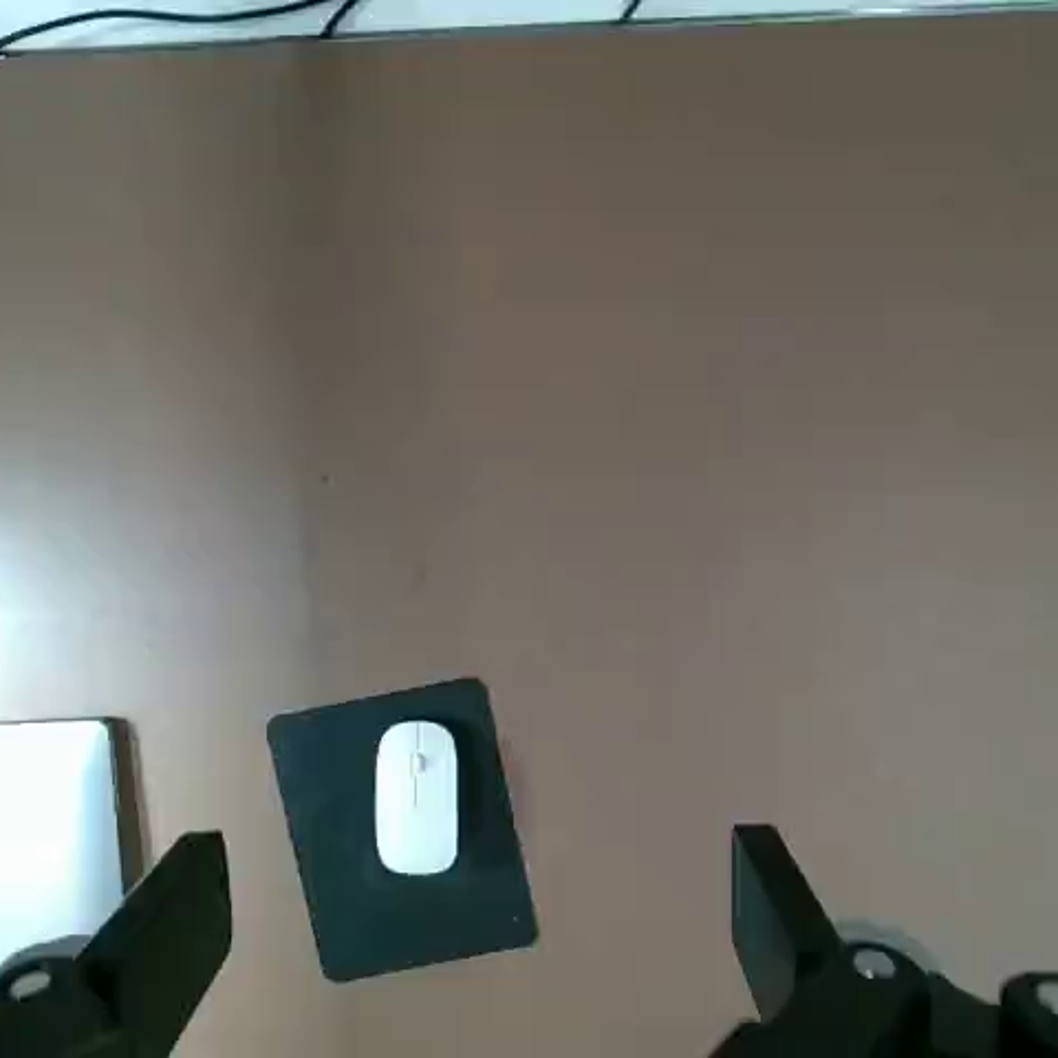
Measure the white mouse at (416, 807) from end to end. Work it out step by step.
Physical size ≈ 10.9 cm
Endpoints: (416, 721), (416, 873)
Size in pixels = 873 − 721 = 152 px
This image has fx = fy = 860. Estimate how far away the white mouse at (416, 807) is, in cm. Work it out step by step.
Depth = focal length × physical size / size in pixels = 860 × 10.9 / 152 = 61.7 cm
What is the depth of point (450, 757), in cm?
59.9
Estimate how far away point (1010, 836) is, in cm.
62.6
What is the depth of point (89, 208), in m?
0.590
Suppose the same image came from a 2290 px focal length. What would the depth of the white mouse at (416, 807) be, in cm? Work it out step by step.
Depth = focal length × physical size / size in pixels = 2290 × 10.9 / 152 = 164.2 cm
